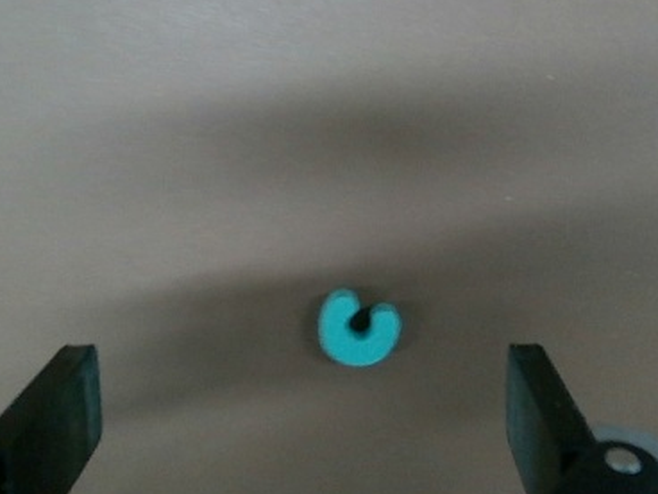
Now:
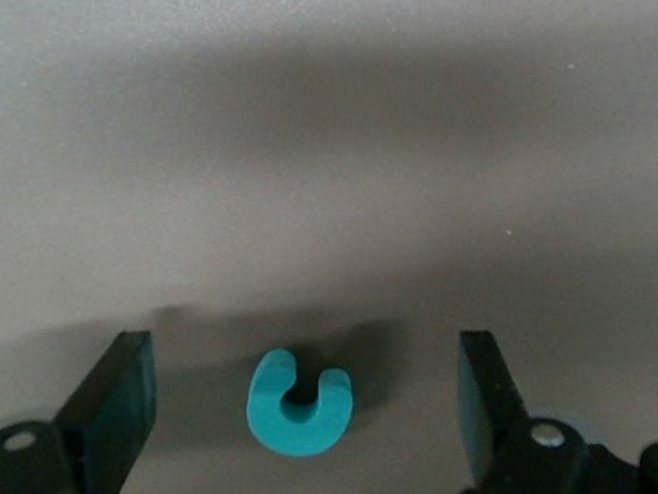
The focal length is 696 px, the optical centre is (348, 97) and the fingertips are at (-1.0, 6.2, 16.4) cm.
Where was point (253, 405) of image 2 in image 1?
[322, 328]
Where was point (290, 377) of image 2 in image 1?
[352, 307]
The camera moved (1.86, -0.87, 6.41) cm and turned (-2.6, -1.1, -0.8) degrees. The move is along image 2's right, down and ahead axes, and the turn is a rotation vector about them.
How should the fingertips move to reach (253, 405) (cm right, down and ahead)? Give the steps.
Same point in image 1: (322, 328)
Lens distortion: small
Corrected for the turn = (322, 328) rotated by (2.6, 1.1, 0.8) degrees = (333, 293)
Shift in y = 293 - 405 = -112 px
Pixels from centre = 293 - 97 = 196 px
Depth = (focal length · move down - pixels from centre · move ahead) / shift = (696 · (-0.87) - 196 · 6.41) / (-112) = (-605.52 - 1256.36) / (-112) = -1861.88 / (-112) = 16.6 cm
Right of the camera = (x - centre x) · depth / focal length = (253 - 348) · 16.6 / 696 = -2.3 cm
Down from the camera = (y - centre y) · depth / focal length = (405 - 97) · 16.6 / 696 = 7.3 cm
Offset = (right, down, depth) - fingertips = (-2.3, 7.3, 16.6) - (-1.0, 6.2, 16.4) = (-1.3, 1.1, 0.2) cm
Would the fingertips close on that exact spot? maybe
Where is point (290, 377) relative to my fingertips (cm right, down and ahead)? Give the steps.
Same point in image 1: (352, 307)
Lens distortion: small
Corrected for the turn = (352, 307) rotated by (2.6, 1.1, 0.8) degrees = (363, 273)
Shift in y = 273 - 377 = -104 px
Pixels from centre = 273 - 97 = 176 px
Depth = (focal length · move down - pixels from centre · move ahead) / shift = (696 · (-0.87) - 176 · 6.41) / (-104) = (-605.52 - 1128.16) / (-104) = -1733.68 / (-104) = 16.7 cm
Right of the camera = (x - centre x) · depth / focal length = (290 - 348) · 16.7 / 696 = -1.4 cm
Down from the camera = (y - centre y) · depth / focal length = (377 - 97) · 16.7 / 696 = 6.7 cm
Offset = (right, down, depth) - fingertips = (-1.4, 6.7, 16.7) - (-1.0, 6.2, 16.4) = (-0.4, 0.5, 0.3) cm
Would the fingertips close on that exact spot? yes
